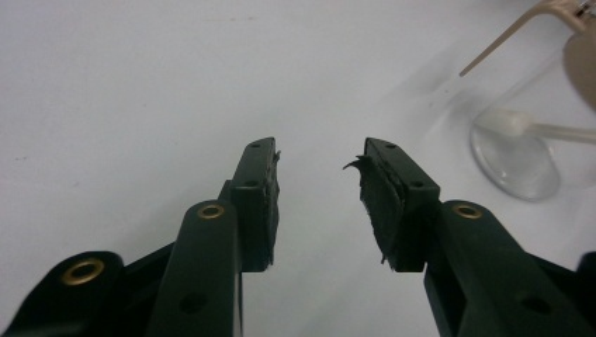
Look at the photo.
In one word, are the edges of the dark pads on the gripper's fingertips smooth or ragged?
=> Ragged
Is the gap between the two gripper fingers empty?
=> Yes, nothing is held between the fingers.
How far away from the viewer does pixel (115, 193) sit in centimeters? Round it. Return JSON.
=> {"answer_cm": 16}
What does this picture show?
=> A black two-fingered gripper is open above a pale surface, with a clear see-through container holding a pale utensil and part of a tan object off to the right.
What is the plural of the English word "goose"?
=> Geese
Depth reading at the point at (519, 150) in centimeters? Round it. Return JSON.
=> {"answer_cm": 23}
Pixel (227, 239) is how far from the camera in centimeters? Round it. Return JSON.
=> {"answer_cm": 7}
